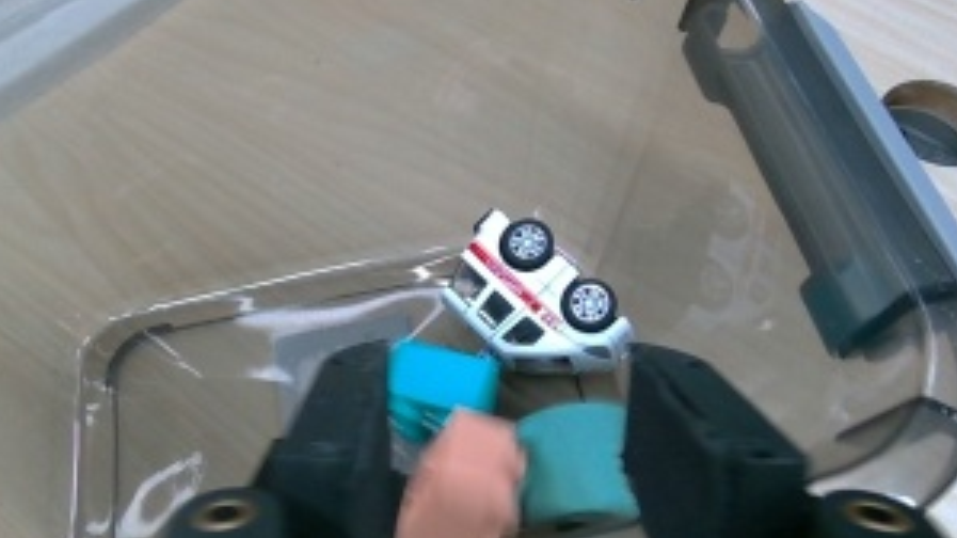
What's the toy car at (542, 315)'s width? 3.7 centimeters
What size is the toy car at (542, 315) along its longest edge? 5.8 centimeters
If you measured straight from the pink block at (459, 513) to the toy car at (542, 315) with a ruler, what would you get? 6.8 centimeters
Which is the closer of the two, the pink block or the toy car at (542, 315)? the pink block
